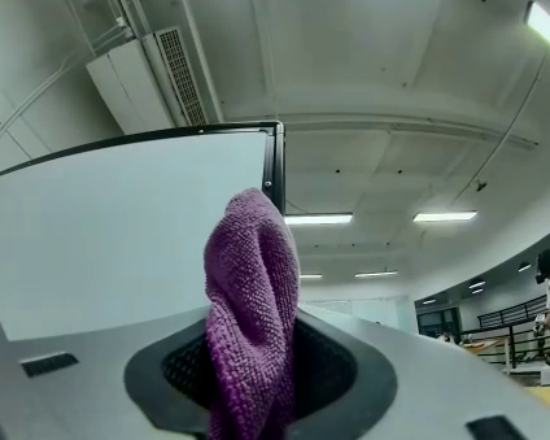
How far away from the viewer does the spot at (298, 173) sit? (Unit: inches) About 116.3 in from the camera.
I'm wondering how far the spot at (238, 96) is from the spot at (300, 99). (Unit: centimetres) The distance is about 63.6 cm.
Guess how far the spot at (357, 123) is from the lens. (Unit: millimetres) Close to 1913 mm.
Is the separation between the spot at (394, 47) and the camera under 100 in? yes
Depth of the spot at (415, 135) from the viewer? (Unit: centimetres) Somewhere near 210.8 cm.
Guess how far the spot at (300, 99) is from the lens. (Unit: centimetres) Close to 177.1 cm.
